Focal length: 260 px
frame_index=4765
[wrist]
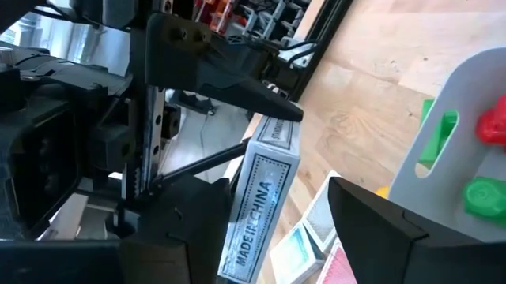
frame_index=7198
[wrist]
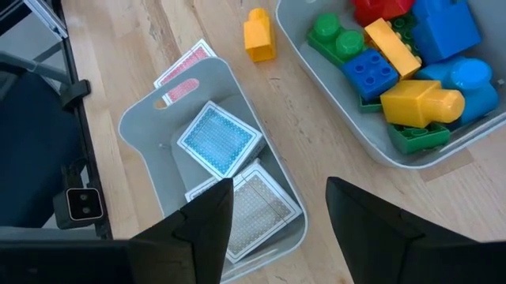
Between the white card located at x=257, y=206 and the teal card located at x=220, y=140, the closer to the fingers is the white card.
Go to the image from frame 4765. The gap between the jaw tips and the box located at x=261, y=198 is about 1.5 cm.
